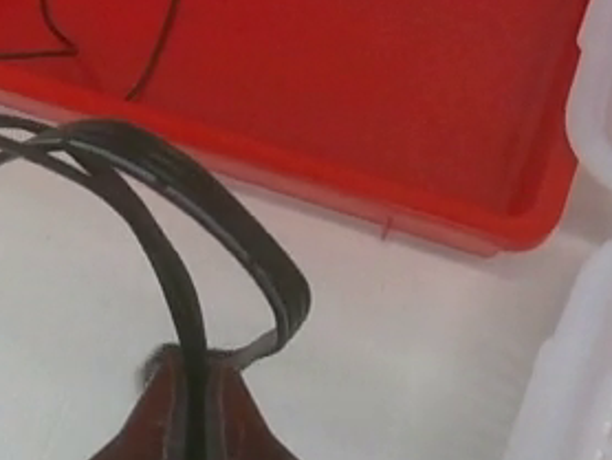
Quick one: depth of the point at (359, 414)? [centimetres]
44.5cm

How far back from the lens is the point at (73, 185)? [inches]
19.7in

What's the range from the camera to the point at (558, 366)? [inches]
13.8in

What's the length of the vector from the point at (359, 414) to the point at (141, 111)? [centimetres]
19.1cm

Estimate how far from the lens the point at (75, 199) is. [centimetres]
49.6cm

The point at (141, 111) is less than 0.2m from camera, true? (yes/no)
No

